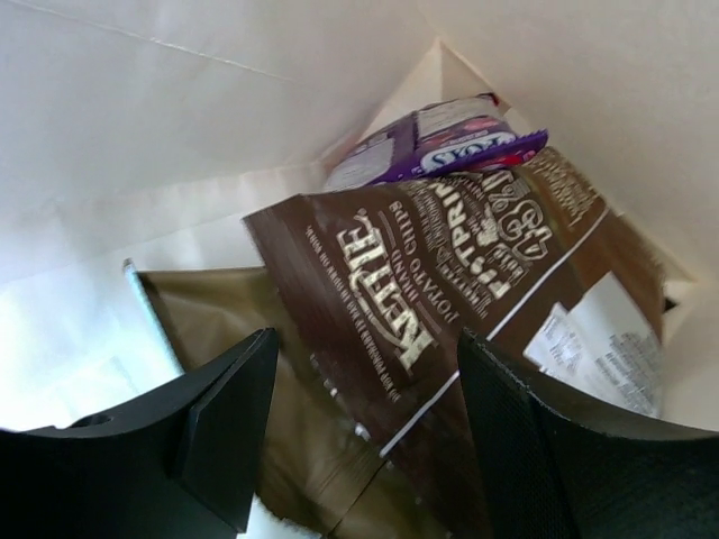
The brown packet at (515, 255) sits 83 mm from the gripper's fingertips.
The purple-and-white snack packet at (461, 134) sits 140 mm from the gripper's fingertips.
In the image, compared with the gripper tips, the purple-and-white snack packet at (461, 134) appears higher.
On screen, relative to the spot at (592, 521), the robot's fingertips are higher.
